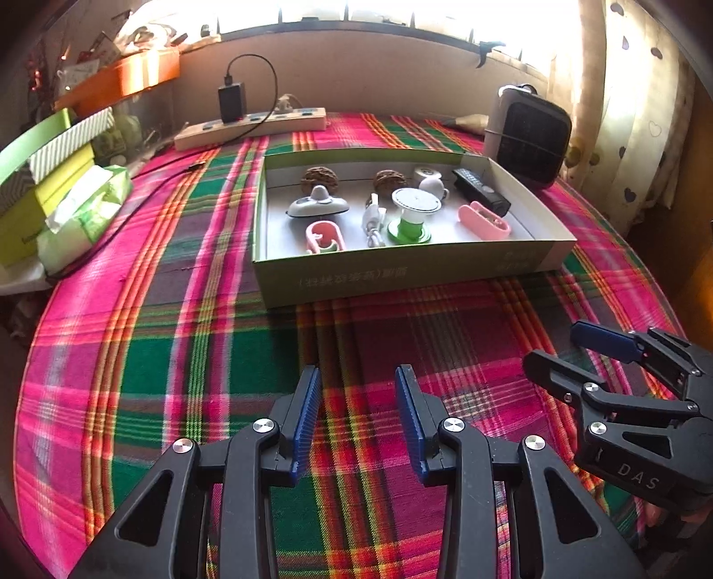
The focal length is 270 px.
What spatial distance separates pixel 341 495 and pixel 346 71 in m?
0.659

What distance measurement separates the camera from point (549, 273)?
0.639 ft

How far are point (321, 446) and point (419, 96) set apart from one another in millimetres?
663

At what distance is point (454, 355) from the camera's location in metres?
0.143

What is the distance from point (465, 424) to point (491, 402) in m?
0.062

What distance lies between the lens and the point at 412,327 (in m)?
0.153

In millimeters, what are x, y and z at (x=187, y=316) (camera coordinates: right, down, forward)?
(-106, 7, 146)

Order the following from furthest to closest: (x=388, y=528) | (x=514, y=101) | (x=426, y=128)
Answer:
1. (x=426, y=128)
2. (x=514, y=101)
3. (x=388, y=528)

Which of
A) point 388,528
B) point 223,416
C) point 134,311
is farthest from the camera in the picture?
point 134,311

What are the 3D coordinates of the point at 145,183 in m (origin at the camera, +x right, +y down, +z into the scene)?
(-0.283, -0.161, 0.256)

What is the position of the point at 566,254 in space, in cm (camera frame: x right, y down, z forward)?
(17.4, -4.3, 18.1)

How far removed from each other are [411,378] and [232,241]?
160 millimetres

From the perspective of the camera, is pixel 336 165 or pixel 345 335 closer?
pixel 345 335

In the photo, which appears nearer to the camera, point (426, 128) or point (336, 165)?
point (336, 165)

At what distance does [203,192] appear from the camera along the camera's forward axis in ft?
0.764

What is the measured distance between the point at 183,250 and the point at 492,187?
1.015 ft

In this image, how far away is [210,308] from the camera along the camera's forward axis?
0.492 ft

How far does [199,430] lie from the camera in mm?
107

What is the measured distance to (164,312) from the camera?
0.475 feet

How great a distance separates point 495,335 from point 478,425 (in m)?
0.059

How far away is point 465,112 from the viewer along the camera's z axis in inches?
19.91

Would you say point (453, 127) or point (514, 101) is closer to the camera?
point (514, 101)

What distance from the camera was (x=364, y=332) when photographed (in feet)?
0.487
